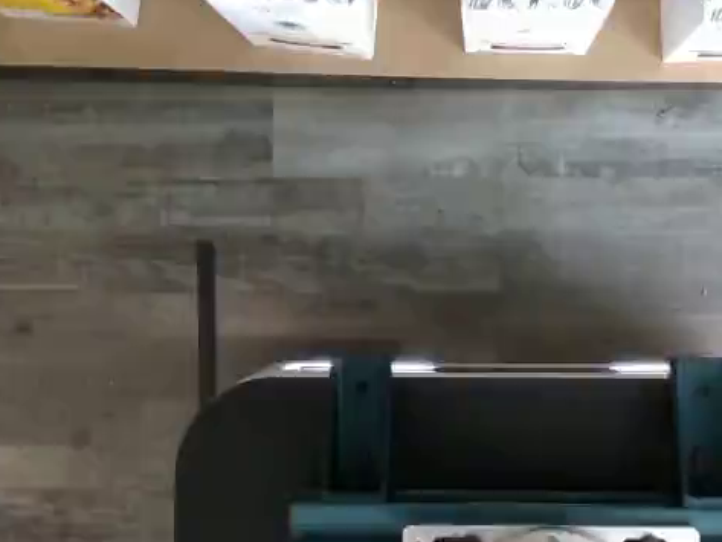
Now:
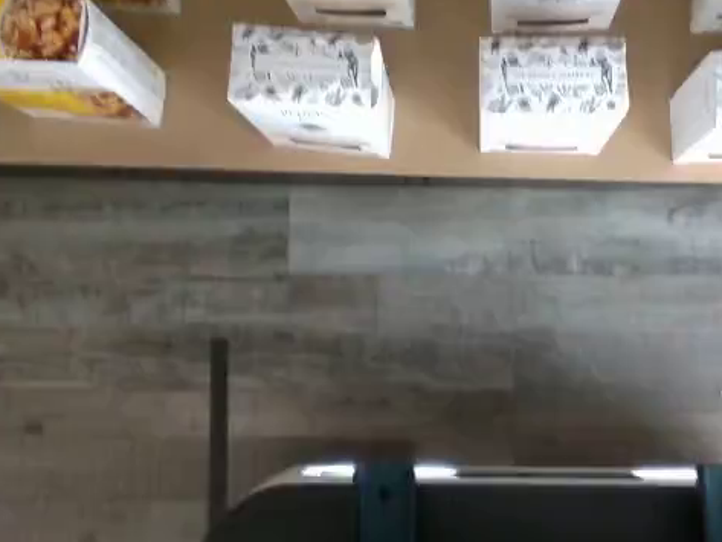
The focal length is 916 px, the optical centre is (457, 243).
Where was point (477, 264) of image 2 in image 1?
[462, 167]
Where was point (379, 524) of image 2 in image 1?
[357, 419]
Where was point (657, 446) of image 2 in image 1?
[641, 345]
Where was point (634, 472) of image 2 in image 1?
[610, 366]
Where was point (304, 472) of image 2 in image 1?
[284, 367]
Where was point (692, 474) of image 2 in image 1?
[664, 366]
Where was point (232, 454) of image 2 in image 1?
[222, 355]
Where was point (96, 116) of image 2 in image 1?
[71, 15]
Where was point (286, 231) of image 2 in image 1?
[270, 134]
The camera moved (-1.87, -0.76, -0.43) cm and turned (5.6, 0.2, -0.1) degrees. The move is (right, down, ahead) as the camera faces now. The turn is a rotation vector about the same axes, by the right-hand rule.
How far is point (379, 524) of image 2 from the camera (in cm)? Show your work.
In image 1: (357, 419)
Lens distortion: small
Without the rotation = (357, 419) rotated by (-5.6, -0.2, 0.1) degrees = (351, 514)
Shift in x = 351 - 379 = -28 px
Pixels from centre = 351 - 457 = -106 px
Depth = (focal length * move right - pixels from centre * move ahead) / shift = (916 * (-1.87) - (-106) * (-0.43)) / (-28) = (-1712.92 - 45.58) / (-28) = -1758.5 / (-28) = 62.8 cm
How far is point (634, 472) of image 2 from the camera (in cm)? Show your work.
In image 1: (610, 366)
Lens distortion: small
Without the rotation = (610, 366) rotated by (-5.6, -0.2, 0.1) degrees = (609, 459)
Shift in x = 609 - 634 = -25 px
Pixels from centre = 609 - 457 = 152 px
Depth = (focal length * move right - pixels from centre * move ahead) / shift = (916 * (-1.87) - 152 * (-0.43)) / (-25) = (-1712.92 - (-65.36)) / (-25) = -1647.56 / (-25) = 65.9 cm
